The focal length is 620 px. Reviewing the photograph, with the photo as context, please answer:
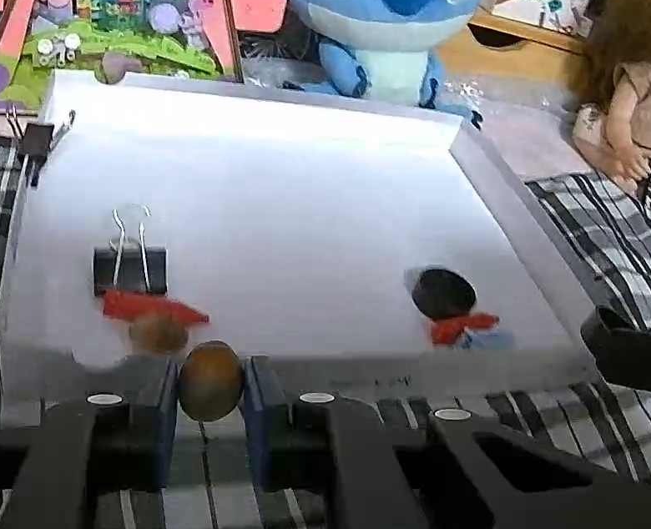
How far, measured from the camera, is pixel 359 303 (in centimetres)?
31.2

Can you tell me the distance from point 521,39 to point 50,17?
44.0 cm

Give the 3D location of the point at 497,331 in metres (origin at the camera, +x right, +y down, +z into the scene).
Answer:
(0.090, 0.035, 0.315)

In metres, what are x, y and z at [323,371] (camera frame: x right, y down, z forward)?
(0.000, 0.041, 0.239)

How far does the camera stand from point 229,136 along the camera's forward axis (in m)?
0.388

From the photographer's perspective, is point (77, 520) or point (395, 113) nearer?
point (77, 520)

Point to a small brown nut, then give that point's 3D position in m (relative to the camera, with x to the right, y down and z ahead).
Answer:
(211, 382), at (-0.027, 0.029, 0.149)

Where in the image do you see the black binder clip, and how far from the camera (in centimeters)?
[129,269], 26.7 centimeters

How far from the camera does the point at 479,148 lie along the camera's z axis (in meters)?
0.436

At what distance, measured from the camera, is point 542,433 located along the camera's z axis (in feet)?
0.927

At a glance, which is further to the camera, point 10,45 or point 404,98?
point 404,98

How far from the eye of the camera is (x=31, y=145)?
280 mm

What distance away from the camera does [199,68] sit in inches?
15.38

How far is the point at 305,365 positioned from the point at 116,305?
86 millimetres

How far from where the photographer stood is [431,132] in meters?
0.451

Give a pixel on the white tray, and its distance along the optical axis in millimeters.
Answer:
(512, 197), 404 millimeters

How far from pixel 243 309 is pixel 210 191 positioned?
0.288ft

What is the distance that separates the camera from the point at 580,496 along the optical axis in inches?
2.82

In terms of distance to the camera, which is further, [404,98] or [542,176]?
[542,176]

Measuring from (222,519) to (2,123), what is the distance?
0.919 feet
